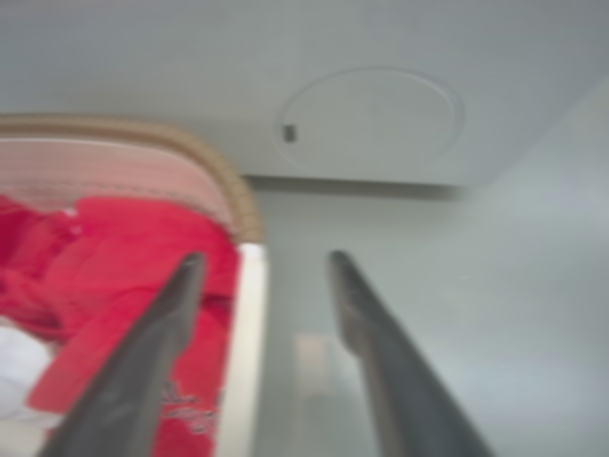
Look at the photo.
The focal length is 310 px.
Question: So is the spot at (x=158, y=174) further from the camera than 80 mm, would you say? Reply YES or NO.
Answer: YES

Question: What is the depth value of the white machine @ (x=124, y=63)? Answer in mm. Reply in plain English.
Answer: That's 148 mm.

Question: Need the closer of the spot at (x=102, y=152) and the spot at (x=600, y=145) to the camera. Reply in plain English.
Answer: Pretty sure it's the spot at (x=102, y=152).

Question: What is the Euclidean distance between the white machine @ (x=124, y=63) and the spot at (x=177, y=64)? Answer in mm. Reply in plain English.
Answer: My estimate is 28 mm.

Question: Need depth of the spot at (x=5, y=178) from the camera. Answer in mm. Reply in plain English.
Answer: I'd say 189 mm.

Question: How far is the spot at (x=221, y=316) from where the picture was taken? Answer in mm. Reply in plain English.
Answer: Depth: 145 mm.

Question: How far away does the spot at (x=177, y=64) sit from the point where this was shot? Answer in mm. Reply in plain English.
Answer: Roughly 144 mm.

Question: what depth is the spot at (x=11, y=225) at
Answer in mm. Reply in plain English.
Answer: It's about 169 mm away.

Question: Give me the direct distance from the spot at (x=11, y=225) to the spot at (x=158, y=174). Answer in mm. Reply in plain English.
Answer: ~94 mm

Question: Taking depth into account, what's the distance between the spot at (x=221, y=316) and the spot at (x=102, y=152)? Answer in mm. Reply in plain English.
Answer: 118 mm

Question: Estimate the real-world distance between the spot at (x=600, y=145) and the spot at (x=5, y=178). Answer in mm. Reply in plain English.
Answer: 465 mm or so.

